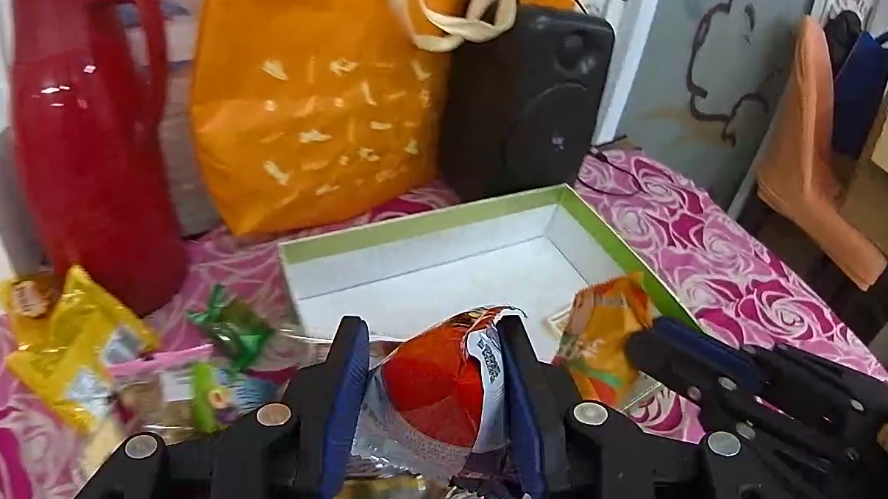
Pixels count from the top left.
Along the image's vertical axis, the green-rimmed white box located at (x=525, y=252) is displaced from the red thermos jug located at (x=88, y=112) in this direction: down.
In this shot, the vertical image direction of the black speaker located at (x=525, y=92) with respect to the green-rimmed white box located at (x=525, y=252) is up.
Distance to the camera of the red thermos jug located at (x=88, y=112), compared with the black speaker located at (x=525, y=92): closer.
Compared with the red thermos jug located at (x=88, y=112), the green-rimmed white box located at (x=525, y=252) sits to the right in the photo.
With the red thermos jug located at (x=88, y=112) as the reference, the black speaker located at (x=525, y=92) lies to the right in the picture.
